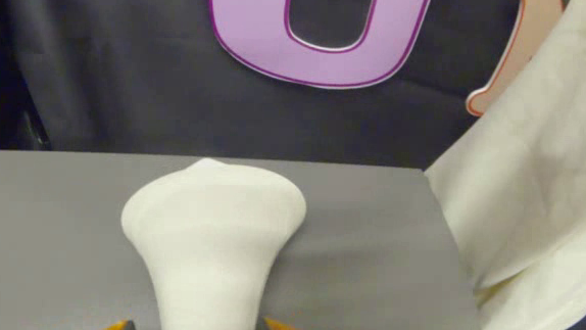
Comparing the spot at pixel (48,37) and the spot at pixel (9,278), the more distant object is the spot at pixel (48,37).
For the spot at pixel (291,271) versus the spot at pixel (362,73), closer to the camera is the spot at pixel (291,271).
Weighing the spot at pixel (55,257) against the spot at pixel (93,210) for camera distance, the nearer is the spot at pixel (55,257).
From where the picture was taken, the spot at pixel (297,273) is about 0.21 m away.
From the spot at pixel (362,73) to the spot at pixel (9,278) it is 0.51 m.
